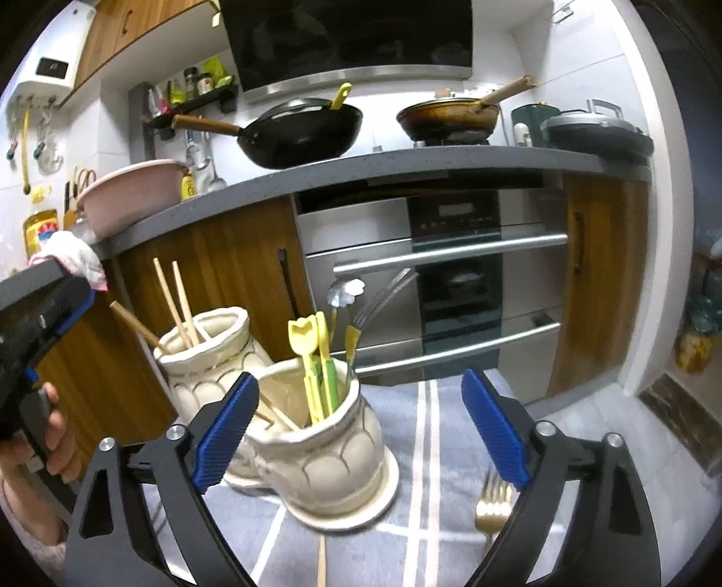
<question>depth of the gold fork at (491,505)
(Unit: centimeters) A rough figure will do. Reply in plain English.</question>
<answer>Depth: 15 cm.</answer>
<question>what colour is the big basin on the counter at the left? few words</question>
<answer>pale pink</answer>
<question>Distance from camera to point (414,162): does it exceed 90 cm? Yes or no?</question>
<answer>No</answer>
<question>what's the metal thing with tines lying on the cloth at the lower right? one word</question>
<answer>fork</answer>
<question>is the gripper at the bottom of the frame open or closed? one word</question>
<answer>open</answer>
<question>How far away from the viewer does point (315,271) sit in centimeters? A rough figure will do. Reply in plain English.</question>
<answer>51 cm.</answer>
<question>Estimate depth: the striped cloth at (424,433). (Unit: centimeters) A rough figure will do. Reply in plain English.</question>
<answer>Somewhere near 24 cm.</answer>
